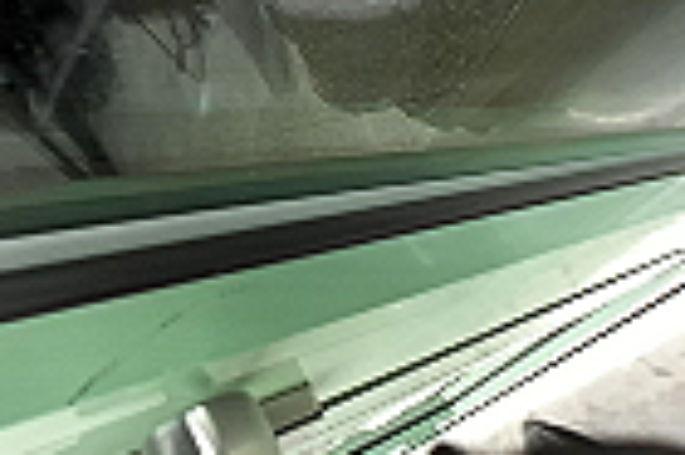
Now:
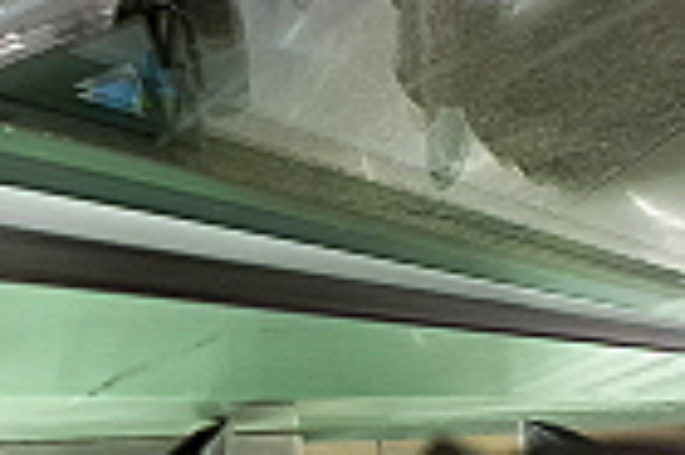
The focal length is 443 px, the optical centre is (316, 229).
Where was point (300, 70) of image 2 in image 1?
out of view
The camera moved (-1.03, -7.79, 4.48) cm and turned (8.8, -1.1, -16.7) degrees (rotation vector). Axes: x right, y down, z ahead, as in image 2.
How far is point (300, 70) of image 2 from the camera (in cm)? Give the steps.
Match in image 1: out of view, so can't triangulate
Depth by eye ≈ 18.1 cm
